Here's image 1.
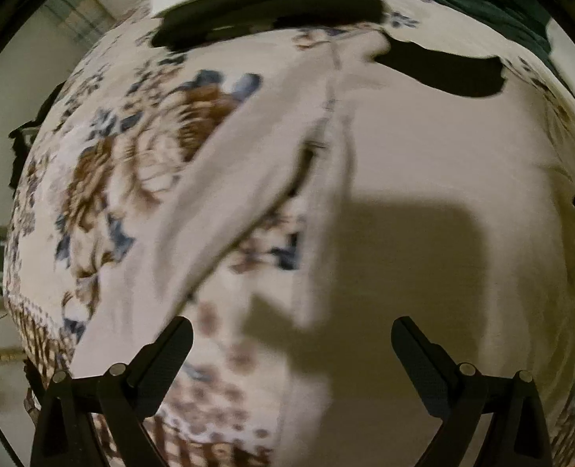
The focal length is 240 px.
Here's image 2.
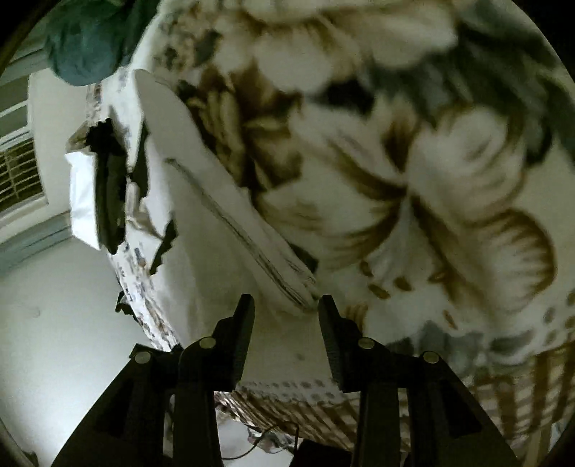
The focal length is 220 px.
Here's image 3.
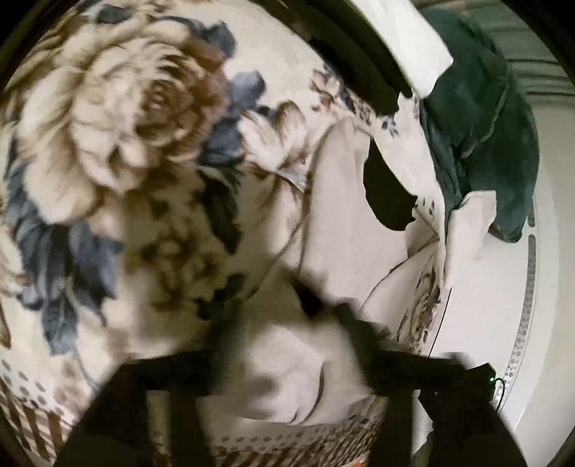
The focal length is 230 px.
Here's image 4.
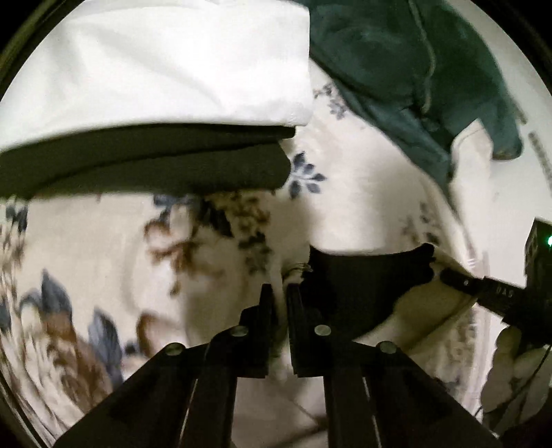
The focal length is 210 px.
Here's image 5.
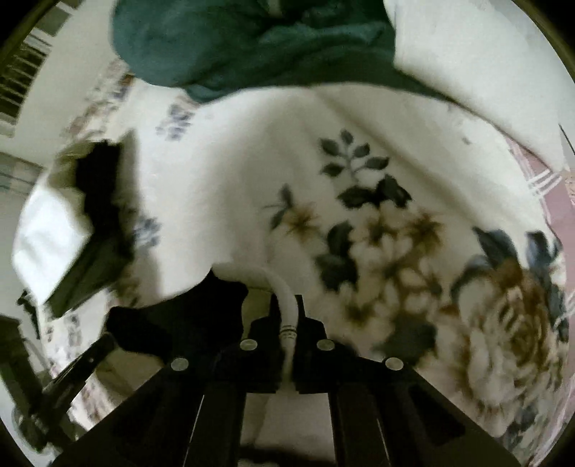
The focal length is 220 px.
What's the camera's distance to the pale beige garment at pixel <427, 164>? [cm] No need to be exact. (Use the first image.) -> Around 16 centimetres.
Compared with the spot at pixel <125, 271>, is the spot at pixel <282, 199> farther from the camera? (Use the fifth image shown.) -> no
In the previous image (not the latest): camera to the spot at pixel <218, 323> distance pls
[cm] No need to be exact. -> Around 16 centimetres.
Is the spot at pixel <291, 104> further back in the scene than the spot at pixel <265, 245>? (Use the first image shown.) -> yes
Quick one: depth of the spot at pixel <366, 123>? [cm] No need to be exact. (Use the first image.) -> It's roughly 19 centimetres from the lens.
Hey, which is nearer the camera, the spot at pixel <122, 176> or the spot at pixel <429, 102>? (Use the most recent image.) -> I'd say the spot at pixel <429, 102>.
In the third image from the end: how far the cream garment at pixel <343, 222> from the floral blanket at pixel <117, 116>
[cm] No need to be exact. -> They're about 22 centimetres apart.
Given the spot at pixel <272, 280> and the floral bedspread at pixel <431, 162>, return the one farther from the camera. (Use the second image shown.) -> The spot at pixel <272, 280> is further.
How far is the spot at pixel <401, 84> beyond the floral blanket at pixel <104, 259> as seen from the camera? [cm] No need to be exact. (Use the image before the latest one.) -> Close to 13 centimetres.
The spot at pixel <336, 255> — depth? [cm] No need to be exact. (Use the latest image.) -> I'd estimate 18 centimetres.
